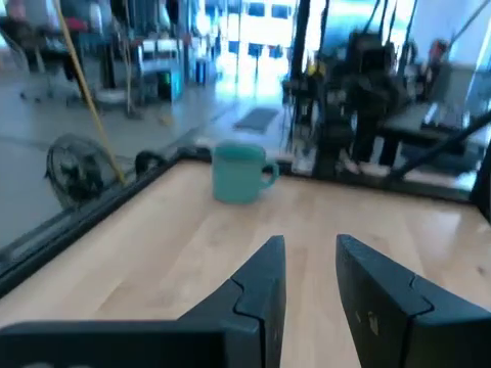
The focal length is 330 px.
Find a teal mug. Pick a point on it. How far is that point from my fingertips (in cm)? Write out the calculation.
Where the fingertips would meet: at (308, 245), depth: about 11.0 cm
Teal mug: at (239, 162), depth: about 62.5 cm
Ahead = object depth - fingertip depth = 62.5 - 11.0 = 51.5 cm
Right of the fingertips: about -8.2 cm
Down from the fingertips: about -6.7 cm
Straight-line distance = sqrt(ahead^2 + right^2 + down^2) = sqrt(51.5^2 + (-8.2)^2 + (-6.7)^2) = 52.6 cm
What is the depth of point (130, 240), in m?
0.52
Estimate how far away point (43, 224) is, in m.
2.09
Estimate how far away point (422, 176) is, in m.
0.88
